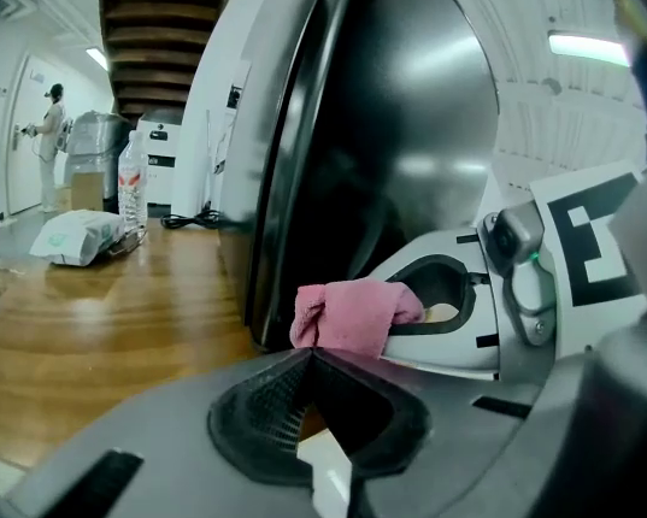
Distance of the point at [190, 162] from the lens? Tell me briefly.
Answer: Roughly 83.3 cm.
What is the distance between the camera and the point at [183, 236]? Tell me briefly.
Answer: The camera is 37.1 cm from the point at [183, 236].
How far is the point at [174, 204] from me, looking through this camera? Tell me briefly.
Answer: 86.5 cm from the camera.
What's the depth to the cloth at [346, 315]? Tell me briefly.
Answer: I'd say 10.7 cm.
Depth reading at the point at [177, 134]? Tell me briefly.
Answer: 112.6 cm.
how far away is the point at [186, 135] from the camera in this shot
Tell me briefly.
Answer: Its depth is about 75.5 cm.
